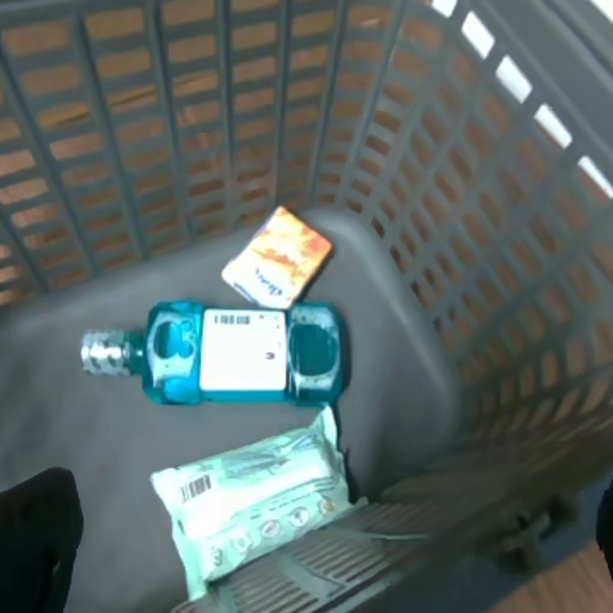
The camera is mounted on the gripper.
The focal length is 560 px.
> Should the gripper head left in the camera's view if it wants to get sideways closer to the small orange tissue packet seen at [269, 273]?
Yes.
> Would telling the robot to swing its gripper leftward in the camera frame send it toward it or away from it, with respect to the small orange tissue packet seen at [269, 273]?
Toward it.
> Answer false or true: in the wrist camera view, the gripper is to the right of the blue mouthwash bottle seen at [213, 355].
True.
